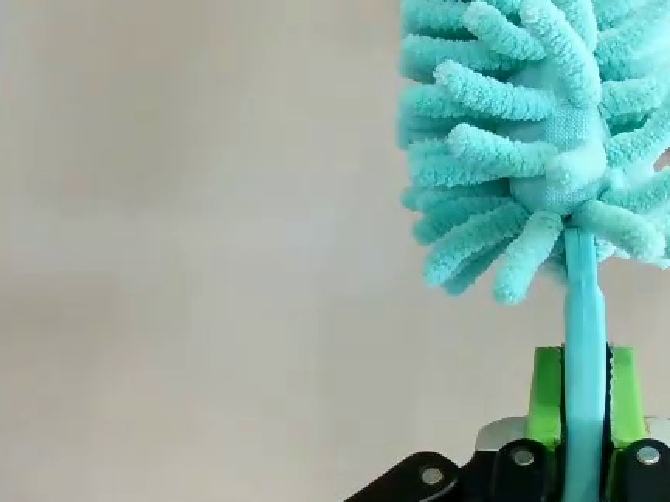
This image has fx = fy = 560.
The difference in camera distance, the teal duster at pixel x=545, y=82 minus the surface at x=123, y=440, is -22.3 centimeters.
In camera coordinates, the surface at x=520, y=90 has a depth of 12.7 centimeters.
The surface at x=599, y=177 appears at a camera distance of 12.7 centimeters.
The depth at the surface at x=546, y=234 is 12.7 centimeters.
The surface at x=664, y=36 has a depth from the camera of 13.3 centimeters.
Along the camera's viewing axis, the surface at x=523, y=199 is 13.5 centimeters out.
